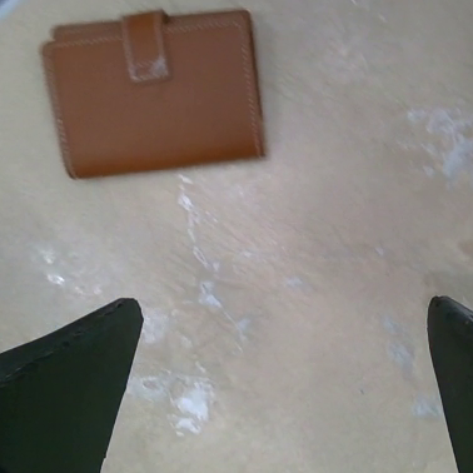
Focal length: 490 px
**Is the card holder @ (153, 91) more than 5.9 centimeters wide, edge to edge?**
yes

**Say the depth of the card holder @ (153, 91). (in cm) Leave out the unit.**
24.5

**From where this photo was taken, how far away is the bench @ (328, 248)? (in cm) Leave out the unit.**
27.6

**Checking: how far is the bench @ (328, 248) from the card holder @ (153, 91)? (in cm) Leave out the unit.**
12.4

